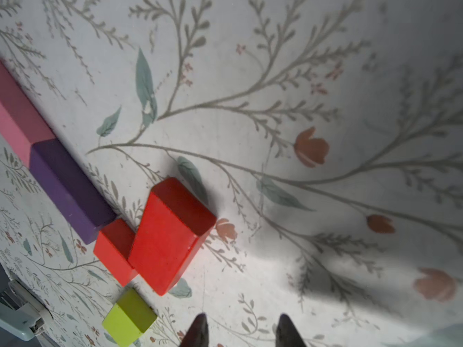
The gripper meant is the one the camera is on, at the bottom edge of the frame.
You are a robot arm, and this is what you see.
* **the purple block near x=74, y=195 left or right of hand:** left
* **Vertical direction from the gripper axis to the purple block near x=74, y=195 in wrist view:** up
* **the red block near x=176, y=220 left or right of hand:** left
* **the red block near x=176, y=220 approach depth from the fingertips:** 2.0 cm
